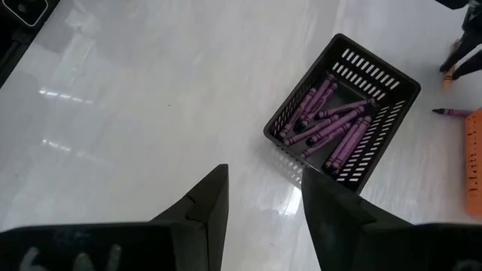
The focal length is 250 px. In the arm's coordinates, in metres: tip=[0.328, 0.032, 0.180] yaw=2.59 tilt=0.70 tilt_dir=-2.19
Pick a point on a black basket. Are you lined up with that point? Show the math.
Black basket: at (343, 113)
Spot straight below the gripper: (242, 205)
Gap right in the image: about 0.130 m
Gap up in the image: about 0.115 m
Image right, in the arm's axes = (cos(yaw), sin(yaw)) = (cos(2.59), sin(2.59)) = (-0.852, 0.524)
Image up, in the arm's axes = (-sin(yaw), cos(yaw)) = (-0.524, -0.852)
Move = gap right * image right + gap up * image up = 0.130 * (-0.852, 0.524) + 0.115 * (-0.524, -0.852) = (-0.171, -0.030) m
Target = tip + move = (0.328, 0.032) + (-0.171, -0.030) = (0.157, 0.002) m
Distance to move = sqrt((-0.171)^2 + (-0.030)^2) = 0.174 m
Lined up (within 0.02 m)? 0.174 >= 0.02, so no
